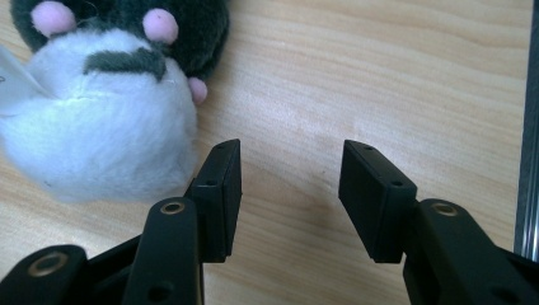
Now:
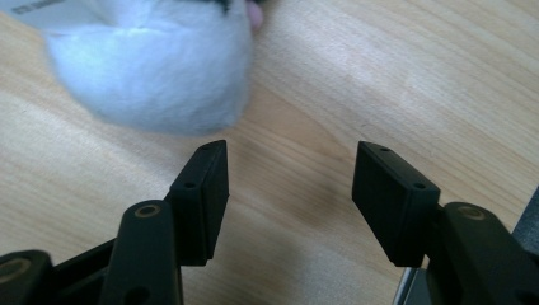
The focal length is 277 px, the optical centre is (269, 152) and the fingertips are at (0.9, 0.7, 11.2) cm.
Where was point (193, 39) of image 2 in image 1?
[127, 102]
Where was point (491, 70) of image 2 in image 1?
[428, 105]
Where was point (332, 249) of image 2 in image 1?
out of view
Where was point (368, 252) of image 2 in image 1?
out of view
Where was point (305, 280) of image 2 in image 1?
out of view
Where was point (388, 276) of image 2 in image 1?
out of view
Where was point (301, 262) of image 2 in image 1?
out of view
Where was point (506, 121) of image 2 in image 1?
[459, 147]
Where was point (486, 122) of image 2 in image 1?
[441, 151]
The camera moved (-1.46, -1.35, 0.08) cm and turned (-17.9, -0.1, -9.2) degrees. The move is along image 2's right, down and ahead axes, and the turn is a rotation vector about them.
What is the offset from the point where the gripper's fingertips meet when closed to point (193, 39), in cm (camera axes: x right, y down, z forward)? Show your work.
Same point in image 1: (127, 102)
Lens distortion: small
Without the rotation = (127, 102) rotated by (17.9, 0.1, 9.2) degrees = (128, -22)
Disparity in x = 128 - 193 = -65 px
Pixels from centre = 128 - 269 = -141 px
Depth = (focal length * move right - pixels from centre * move ahead) / disparity = (277 * (-1.46) - (-141) * 0.08) / (-65) = (-404.42 - (-11.28)) / (-65) = -393.14 / (-65) = 6.0 cm
Right of the camera = (x - centre x) * depth / focal length = (193 - 269) * 6.0 / 277 = -1.6 cm
Down from the camera = (y - centre y) * depth / focal length = (39 - 152) * 6.0 / 277 = -2.4 cm
Offset = (right, down, depth) - fingertips = (-1.6, -2.4, 6.0) - (0.9, 0.7, 11.2) = (-2.5, -3.1, -5.2) cm
Between the fingers? no
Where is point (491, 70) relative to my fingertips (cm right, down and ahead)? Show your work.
Same point in image 1: (428, 105)
Lens distortion: small
Without the rotation = (428, 105) rotated by (17.9, 0.1, 9.2) degrees = (457, 38)
Disparity in x = 457 - 491 = -34 px
Pixels from centre = 457 - 269 = 188 px
Depth = (focal length * move right - pixels from centre * move ahead) / disparity = (277 * (-1.46) - 188 * 0.08) / (-34) = (-404.42 - 15.04) / (-34) = -419.46 / (-34) = 12.3 cm
Right of the camera ~ 10.0 cm
Down from the camera ~ -3.7 cm
Offset = (right, down, depth) - fingertips = (10.0, -3.7, 12.3) - (0.9, 0.7, 11.2) = (9.1, -4.4, 1.1) cm
Between the fingers? no
